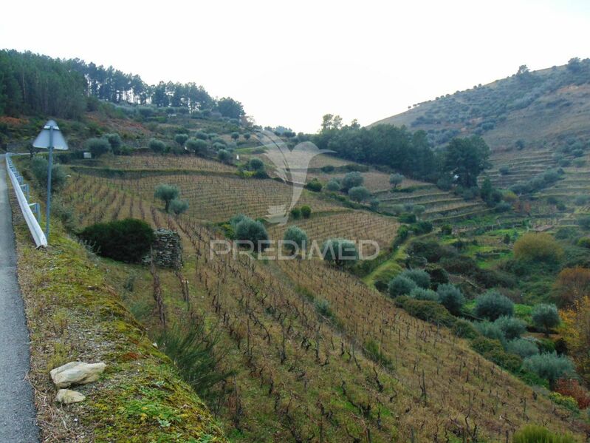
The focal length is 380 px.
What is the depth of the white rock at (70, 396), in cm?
331.2
